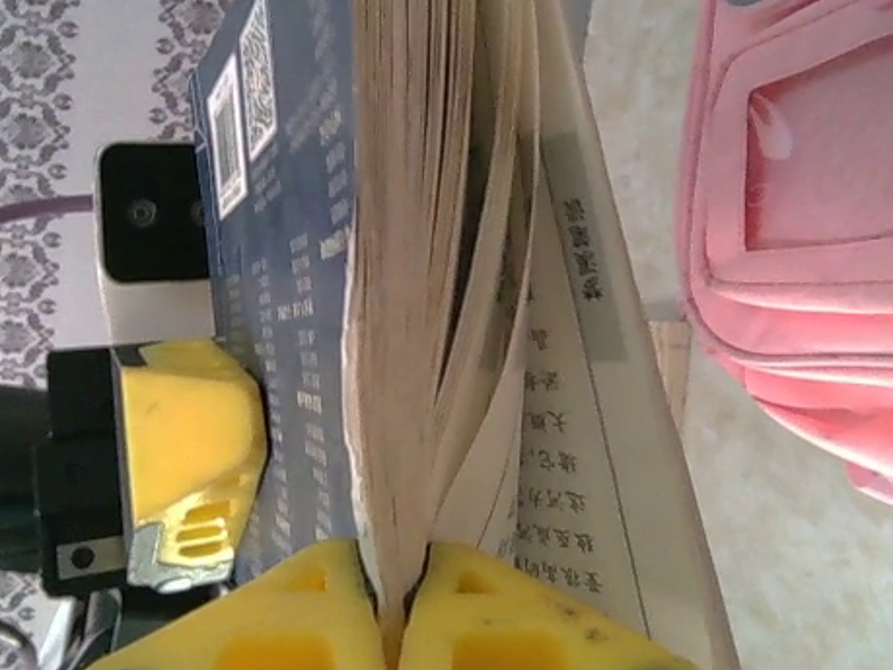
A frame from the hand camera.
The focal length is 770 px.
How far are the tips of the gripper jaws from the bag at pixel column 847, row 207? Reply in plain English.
Close to 0.227 m.

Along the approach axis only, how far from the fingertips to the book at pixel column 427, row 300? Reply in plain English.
Approximately 0.009 m.

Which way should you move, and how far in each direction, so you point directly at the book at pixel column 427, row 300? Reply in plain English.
Slide 0.003 m to the right and 0.035 m up.

